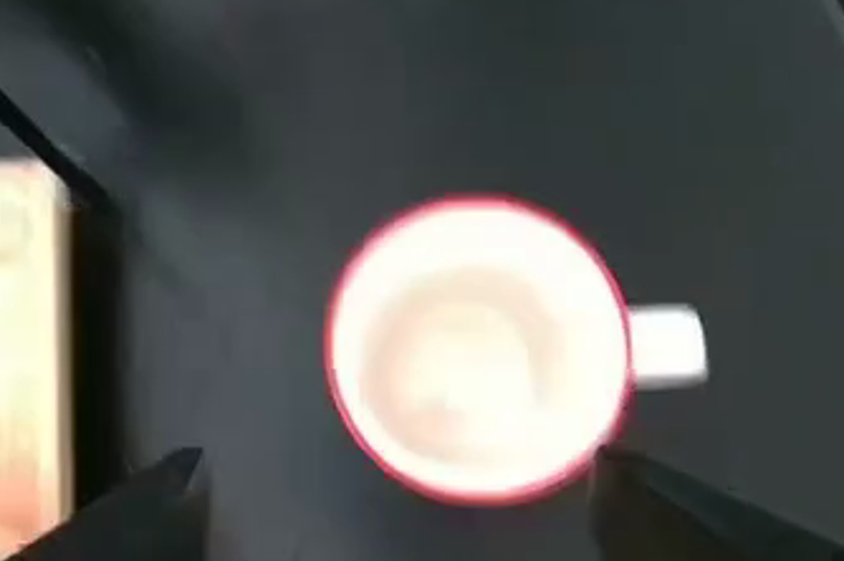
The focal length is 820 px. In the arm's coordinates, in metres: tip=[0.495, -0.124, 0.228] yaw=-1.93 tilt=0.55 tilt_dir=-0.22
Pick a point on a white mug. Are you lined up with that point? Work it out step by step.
White mug: at (494, 349)
Going straight down, the gripper lands at: (406, 505)
Error right in the image: about 0.026 m
Error up in the image: about 0.042 m
Image right, in the arm's axes = (cos(yaw), sin(yaw)) = (cos(-1.93), sin(-1.93)) = (-0.352, -0.936)
Image up, in the arm's axes = (-sin(yaw), cos(yaw)) = (0.936, -0.352)
Move = error right * image right + error up * image up = 0.026 * (-0.352, -0.936) + 0.042 * (0.936, -0.352) = (0.030, -0.039) m
New position = tip + move = (0.495, -0.124) + (0.030, -0.039) = (0.525, -0.163) m
Distance to move = sqrt(0.030^2 + (-0.039)^2) = 0.049 m
Lined up (within 0.02 m)? 0.049 >= 0.02, so no
